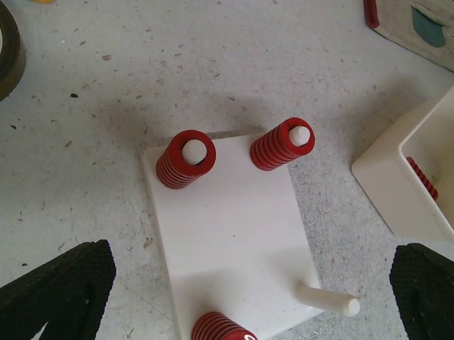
Measured only along the gripper's pointing direction, how far away from the fingertips is the tray @ (384, 183)? Approximately 18.9 cm.
Which way should the end effector shift to line up with the tray @ (384, 183), left or right? Right.
